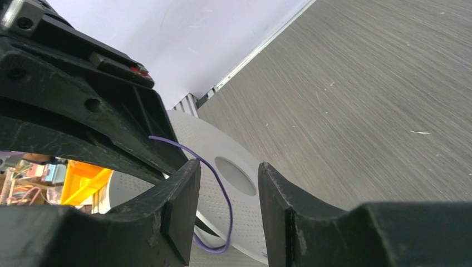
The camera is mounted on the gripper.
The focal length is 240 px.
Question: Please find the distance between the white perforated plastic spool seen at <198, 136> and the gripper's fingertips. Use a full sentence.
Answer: The separation between the fingertips and the white perforated plastic spool seen at <198, 136> measures 10.7 centimeters.

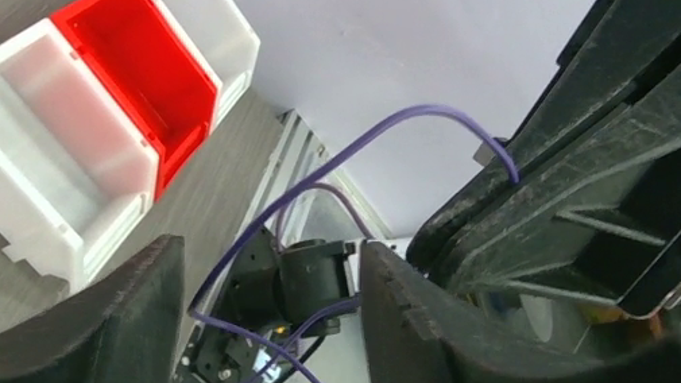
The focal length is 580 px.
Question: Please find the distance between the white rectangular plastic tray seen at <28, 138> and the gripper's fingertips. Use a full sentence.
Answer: The separation between the fingertips and the white rectangular plastic tray seen at <28, 138> measures 40.8 centimeters.

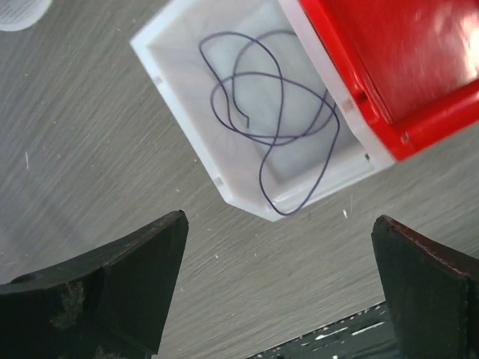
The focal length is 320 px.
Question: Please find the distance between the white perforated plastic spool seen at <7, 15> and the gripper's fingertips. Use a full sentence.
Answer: The separation between the fingertips and the white perforated plastic spool seen at <7, 15> measures 43.6 centimeters.

